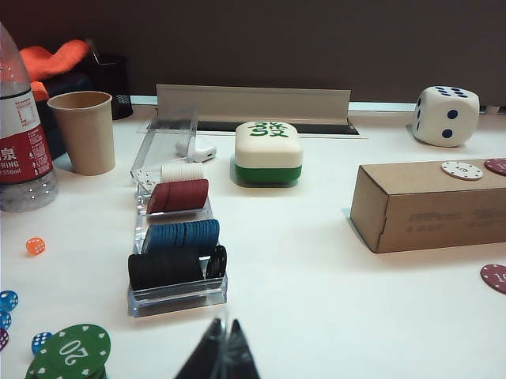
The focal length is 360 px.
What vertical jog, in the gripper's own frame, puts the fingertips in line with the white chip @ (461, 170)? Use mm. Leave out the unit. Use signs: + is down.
78
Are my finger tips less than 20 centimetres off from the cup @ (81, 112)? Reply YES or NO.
NO.
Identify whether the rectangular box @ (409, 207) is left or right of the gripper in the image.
right
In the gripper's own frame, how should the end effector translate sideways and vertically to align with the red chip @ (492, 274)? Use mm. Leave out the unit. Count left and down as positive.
-221, 148
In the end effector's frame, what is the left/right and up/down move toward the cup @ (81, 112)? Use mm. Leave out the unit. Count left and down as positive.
202, 45
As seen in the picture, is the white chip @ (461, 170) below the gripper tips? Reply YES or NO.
NO.
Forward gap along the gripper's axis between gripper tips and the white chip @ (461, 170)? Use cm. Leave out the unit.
26.4
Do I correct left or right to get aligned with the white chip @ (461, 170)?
right
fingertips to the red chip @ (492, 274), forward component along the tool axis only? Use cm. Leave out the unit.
18.9
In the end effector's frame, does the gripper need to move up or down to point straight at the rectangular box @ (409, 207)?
down
